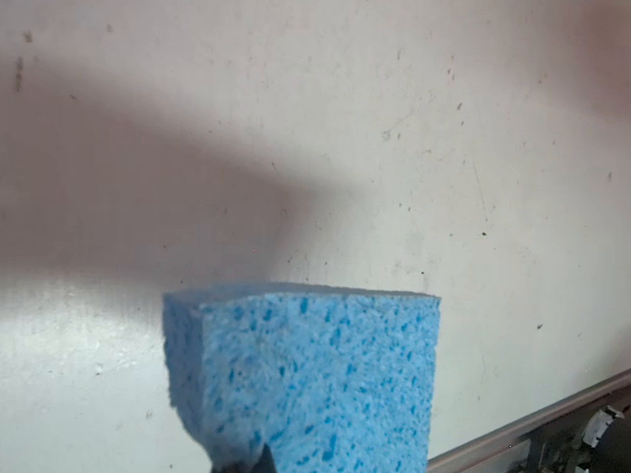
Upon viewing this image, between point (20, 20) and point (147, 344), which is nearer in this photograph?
point (20, 20)

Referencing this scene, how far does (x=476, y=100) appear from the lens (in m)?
0.257

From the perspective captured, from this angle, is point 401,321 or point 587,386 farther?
point 587,386

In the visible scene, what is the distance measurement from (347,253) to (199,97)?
4.19 inches

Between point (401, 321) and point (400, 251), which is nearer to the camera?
point (401, 321)

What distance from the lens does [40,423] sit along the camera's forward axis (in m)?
0.143

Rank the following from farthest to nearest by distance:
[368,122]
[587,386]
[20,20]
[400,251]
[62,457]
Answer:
[587,386], [400,251], [368,122], [62,457], [20,20]

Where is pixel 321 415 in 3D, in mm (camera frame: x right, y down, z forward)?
(0, 42, 108)

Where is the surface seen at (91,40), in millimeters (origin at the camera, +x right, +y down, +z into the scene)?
(-75, -61, 128)

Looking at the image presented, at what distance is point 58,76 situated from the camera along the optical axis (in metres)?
0.124

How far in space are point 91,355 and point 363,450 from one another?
104mm

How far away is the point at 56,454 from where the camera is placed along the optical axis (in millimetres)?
149

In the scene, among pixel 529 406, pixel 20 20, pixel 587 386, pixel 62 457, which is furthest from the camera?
pixel 587 386

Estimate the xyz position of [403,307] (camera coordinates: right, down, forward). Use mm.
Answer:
(27, 21, 142)

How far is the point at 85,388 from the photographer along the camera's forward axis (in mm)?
151

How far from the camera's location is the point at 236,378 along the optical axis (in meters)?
0.084

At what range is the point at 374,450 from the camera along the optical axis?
13.0 centimetres

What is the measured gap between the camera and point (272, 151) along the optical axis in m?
0.181

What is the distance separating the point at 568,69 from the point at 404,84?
14.8cm

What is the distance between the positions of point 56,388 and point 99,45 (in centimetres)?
11.9

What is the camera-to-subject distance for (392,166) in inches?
8.96

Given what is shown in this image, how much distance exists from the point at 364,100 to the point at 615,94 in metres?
0.243

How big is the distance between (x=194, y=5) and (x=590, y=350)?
44.0cm
